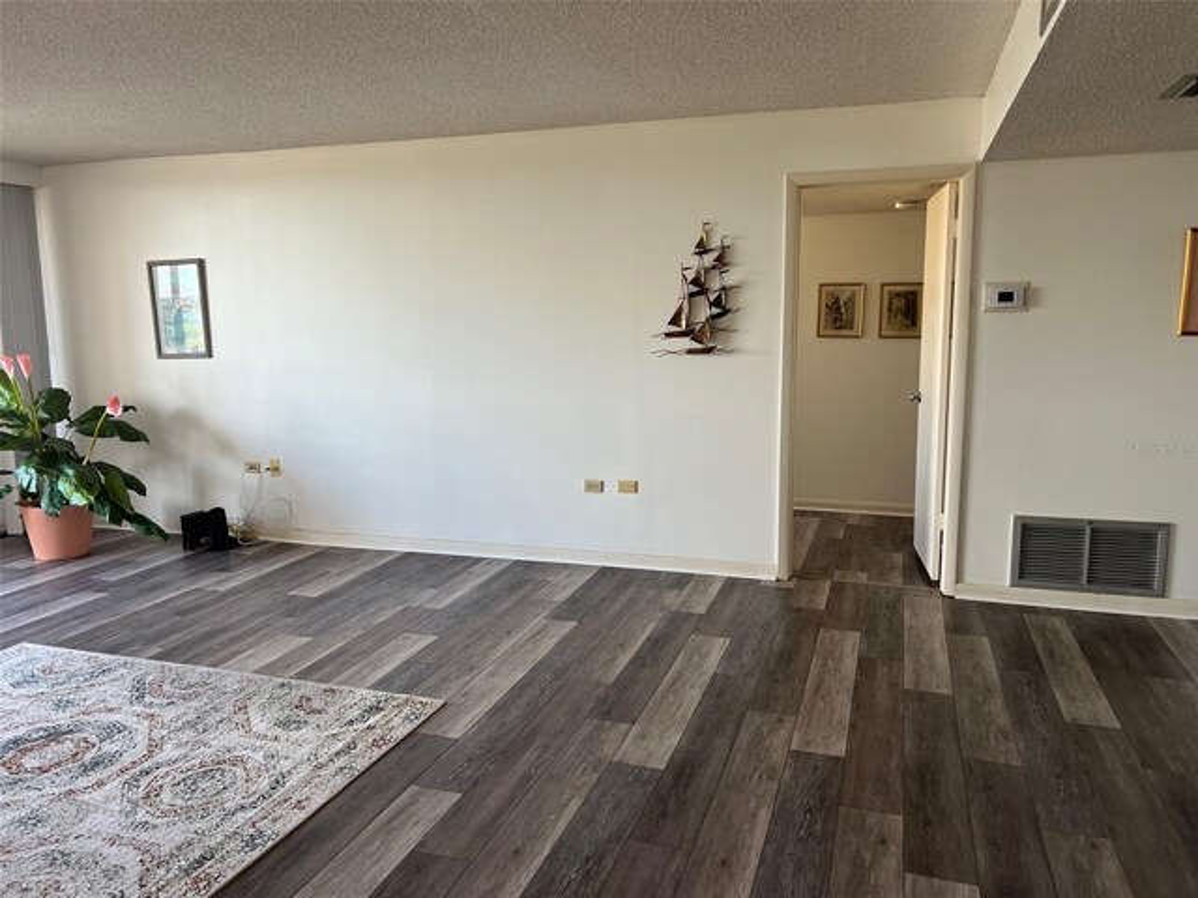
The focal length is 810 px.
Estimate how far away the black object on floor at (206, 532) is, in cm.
524.6
